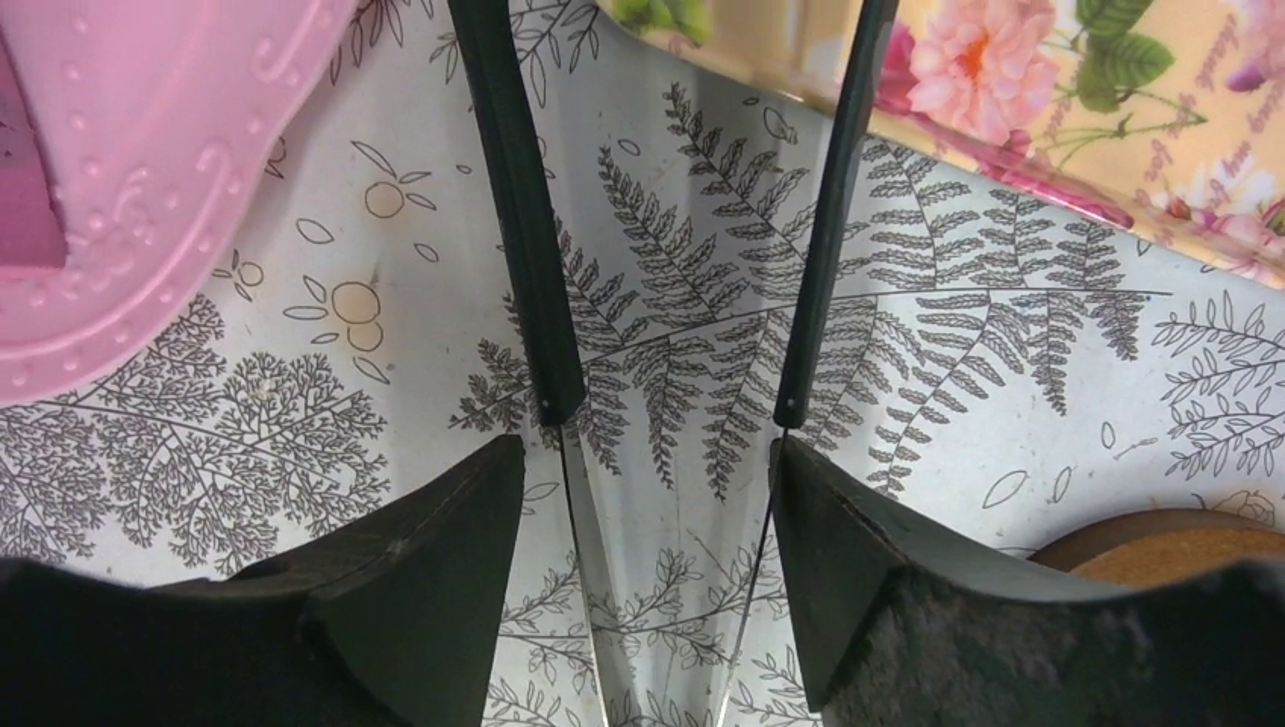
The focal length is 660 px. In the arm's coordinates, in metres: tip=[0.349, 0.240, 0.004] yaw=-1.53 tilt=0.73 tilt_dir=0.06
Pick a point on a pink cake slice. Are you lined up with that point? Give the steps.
Pink cake slice: pixel (34, 243)
Spot straight below the gripper: (645, 447)
Gap right in the picture ≈ -0.125 m
Gap up in the picture ≈ 0.047 m
Picture right, in the arm's axes = (cos(yaw), sin(yaw)) = (cos(-1.53), sin(-1.53)) = (0.041, -0.999)
Picture up, in the arm's axes = (-sin(yaw), cos(yaw)) = (0.999, 0.041)
Move = gap right × picture right + gap up × picture up = -0.125 × (0.041, -0.999) + 0.047 × (0.999, 0.041) = (0.042, 0.127) m
Target = tip + move = (0.349, 0.240) + (0.042, 0.127) = (0.391, 0.367) m
Distance to move = √(0.042² + 0.127²) = 0.134 m
Lined up (within 0.02 m)? 0.134 ≥ 0.02, so no
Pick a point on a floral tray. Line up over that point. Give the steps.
Floral tray: pixel (1099, 99)
Spot straight below the gripper: (645, 447)
Gap right in the picture ≈ 0.094 m
Gap up in the picture ≈ 0.076 m
Picture right, in the arm's axes = (cos(yaw), sin(yaw)) = (cos(-1.53), sin(-1.53)) = (0.041, -0.999)
Picture up, in the arm's axes = (-sin(yaw), cos(yaw)) = (0.999, 0.041)
Move = gap right × picture right + gap up × picture up = 0.094 × (0.041, -0.999) + 0.076 × (0.999, 0.041) = (0.080, -0.091) m
Target = tip + move = (0.349, 0.240) + (0.080, -0.091) = (0.429, 0.149) m
Distance to move = √(0.080² + (-0.091)²) = 0.121 m
Lined up before the move (within 0.02 m)? 0.121 ≥ 0.02, so no
